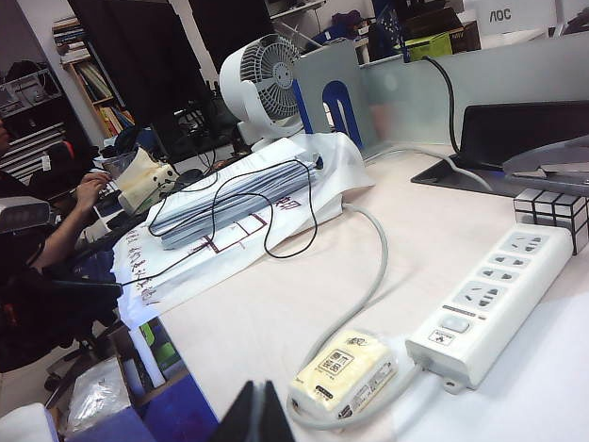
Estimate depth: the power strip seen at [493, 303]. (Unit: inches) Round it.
14
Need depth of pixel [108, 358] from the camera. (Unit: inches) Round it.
56
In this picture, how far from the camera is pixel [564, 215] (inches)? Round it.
16
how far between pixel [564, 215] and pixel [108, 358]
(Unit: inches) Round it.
56
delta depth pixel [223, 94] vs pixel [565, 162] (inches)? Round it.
28
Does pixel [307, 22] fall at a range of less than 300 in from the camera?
yes
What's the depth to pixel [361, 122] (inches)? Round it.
38
